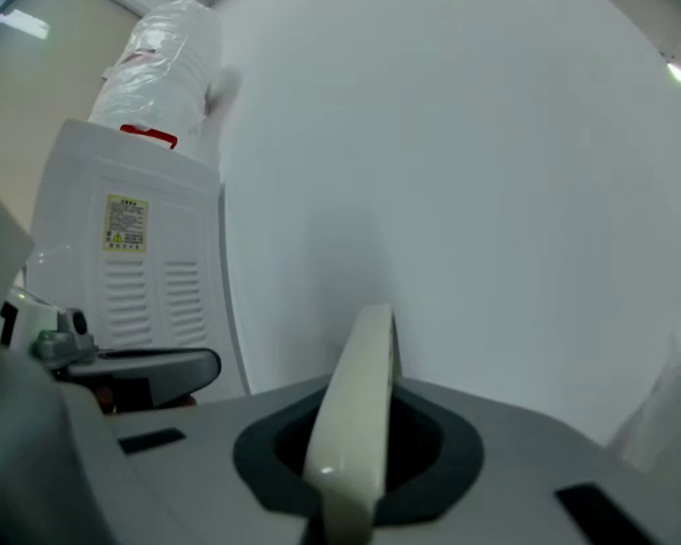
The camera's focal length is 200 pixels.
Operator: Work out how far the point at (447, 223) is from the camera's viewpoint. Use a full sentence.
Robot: The distance between the lens and the point at (447, 223) is 20.5 centimeters.
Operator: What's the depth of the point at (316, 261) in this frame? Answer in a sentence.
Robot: The distance between the camera and the point at (316, 261) comes out to 26.7 centimeters.
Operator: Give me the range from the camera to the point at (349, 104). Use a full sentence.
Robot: Judging by eye, the point at (349, 104) is 24.8 centimeters from the camera.
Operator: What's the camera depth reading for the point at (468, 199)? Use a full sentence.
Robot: The photo places the point at (468, 199) at a depth of 19.5 centimeters.
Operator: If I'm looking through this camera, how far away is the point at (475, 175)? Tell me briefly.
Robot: The point at (475, 175) is at a depth of 19.1 centimeters.
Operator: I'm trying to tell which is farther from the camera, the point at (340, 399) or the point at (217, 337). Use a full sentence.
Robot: Between the point at (340, 399) and the point at (217, 337), the greater distance from the camera belongs to the point at (217, 337).
